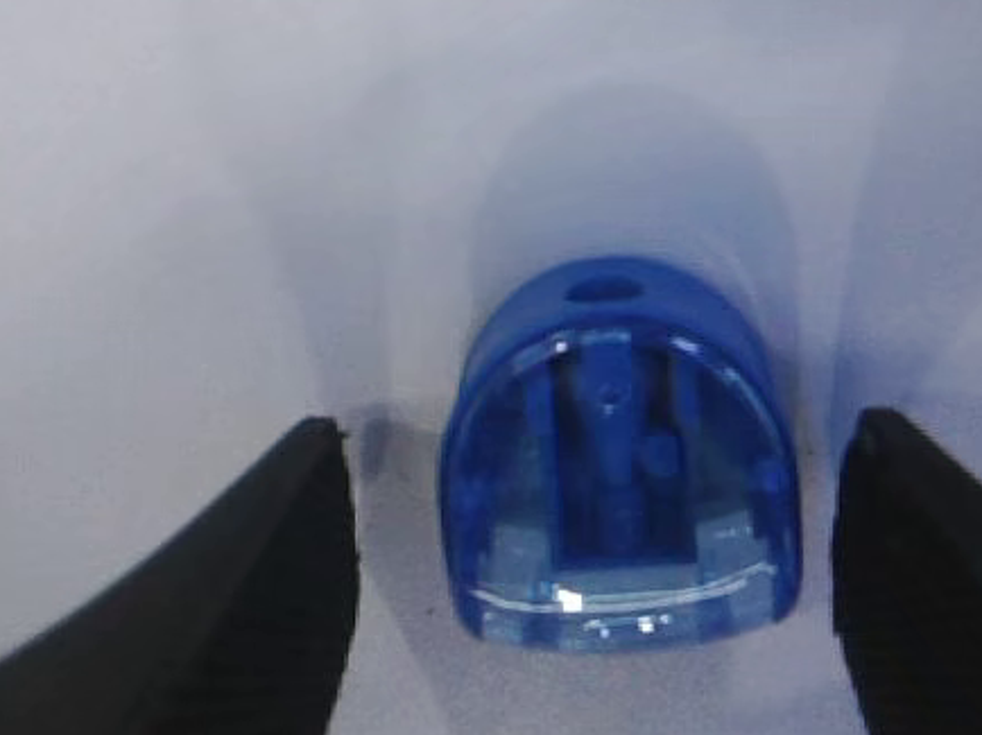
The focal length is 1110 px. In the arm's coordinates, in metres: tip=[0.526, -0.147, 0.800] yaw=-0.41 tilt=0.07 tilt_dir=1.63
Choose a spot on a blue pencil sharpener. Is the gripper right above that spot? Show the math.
Blue pencil sharpener: pixel (618, 469)
Spot straight below the gripper: (588, 446)
Offset right in the picture ≈ 0.003 m
Offset up in the picture ≈ 0.003 m
Picture right, in the arm's axes = (cos(yaw), sin(yaw)) = (cos(-0.41), sin(-0.41)) = (0.917, -0.399)
Picture up, in the arm's axes = (-sin(yaw), cos(yaw)) = (0.399, 0.917)
Move = offset right × picture right + offset up × picture up = 0.003 × (0.917, -0.399) + 0.003 × (0.399, 0.917) = (0.004, 0.002) m
Goal = tip + move = (0.526, -0.147) + (0.004, 0.002) = (0.530, -0.145) m
Distance to move = √(0.004² + 0.002²) = 0.004 m
Lined up (within 0.02 m)? 0.004 < 0.02, so yes
